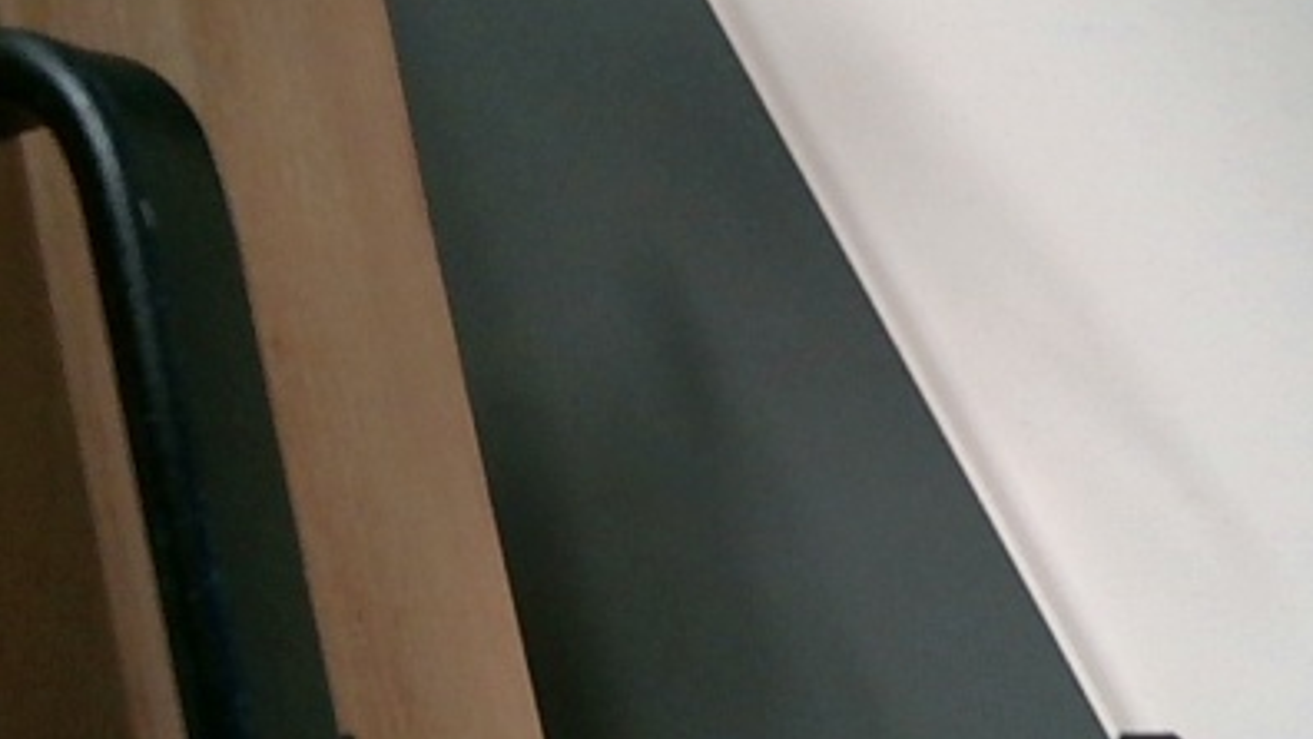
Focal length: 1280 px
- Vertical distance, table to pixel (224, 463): 260mm
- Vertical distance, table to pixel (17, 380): 245mm
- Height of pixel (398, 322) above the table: 162mm
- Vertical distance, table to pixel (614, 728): 0mm
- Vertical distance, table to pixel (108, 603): 240mm
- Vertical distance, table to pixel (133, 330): 264mm
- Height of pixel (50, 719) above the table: 251mm
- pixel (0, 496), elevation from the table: 251mm
